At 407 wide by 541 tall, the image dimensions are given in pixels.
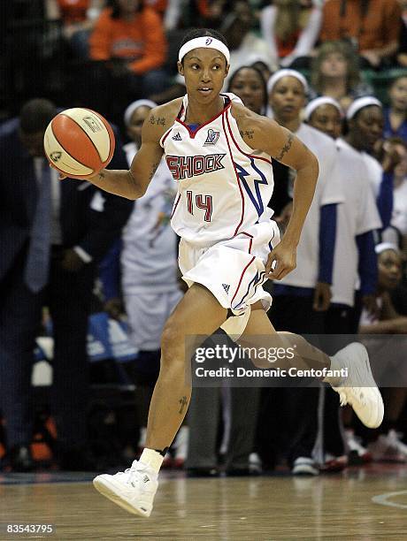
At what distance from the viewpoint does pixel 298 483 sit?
15.4 metres

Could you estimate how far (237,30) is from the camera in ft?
75.6

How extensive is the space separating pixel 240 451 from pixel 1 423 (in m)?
2.54

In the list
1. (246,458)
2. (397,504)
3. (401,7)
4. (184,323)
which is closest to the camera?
(184,323)

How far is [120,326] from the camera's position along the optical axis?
19.4 m

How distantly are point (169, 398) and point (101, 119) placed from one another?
5.28 feet

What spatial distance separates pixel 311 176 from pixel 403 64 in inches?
478

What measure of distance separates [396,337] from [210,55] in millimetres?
7071

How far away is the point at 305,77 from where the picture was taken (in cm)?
2302

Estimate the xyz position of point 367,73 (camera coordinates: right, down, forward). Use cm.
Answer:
(152, -182, 2380)

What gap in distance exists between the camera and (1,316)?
17469 millimetres

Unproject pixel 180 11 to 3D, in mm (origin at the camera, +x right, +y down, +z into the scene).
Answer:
(-239, -2643, 26266)

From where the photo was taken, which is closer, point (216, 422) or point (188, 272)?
point (188, 272)

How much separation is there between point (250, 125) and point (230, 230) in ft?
1.63

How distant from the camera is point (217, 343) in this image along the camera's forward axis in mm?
15977

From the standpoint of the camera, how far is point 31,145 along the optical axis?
17.1m

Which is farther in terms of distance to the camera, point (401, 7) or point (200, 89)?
point (401, 7)

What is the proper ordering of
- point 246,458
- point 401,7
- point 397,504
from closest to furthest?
point 397,504, point 246,458, point 401,7

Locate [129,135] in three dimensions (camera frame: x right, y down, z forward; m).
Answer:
(-0.58, -1.06, 20.19)

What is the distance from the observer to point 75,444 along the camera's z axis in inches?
680

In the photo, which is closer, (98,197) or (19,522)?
(19,522)

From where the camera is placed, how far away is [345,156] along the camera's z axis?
689 inches

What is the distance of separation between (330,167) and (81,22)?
1007cm
